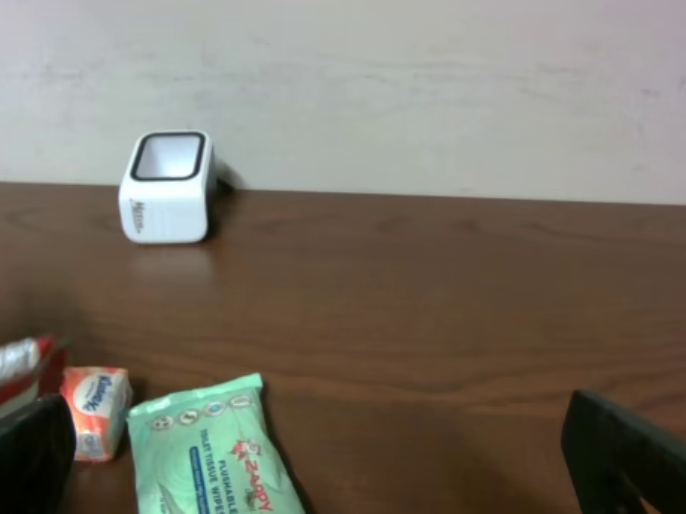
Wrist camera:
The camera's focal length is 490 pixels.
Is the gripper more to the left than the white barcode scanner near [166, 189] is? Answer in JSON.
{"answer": false}
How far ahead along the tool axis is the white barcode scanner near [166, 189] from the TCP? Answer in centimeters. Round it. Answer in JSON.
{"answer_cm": 39}
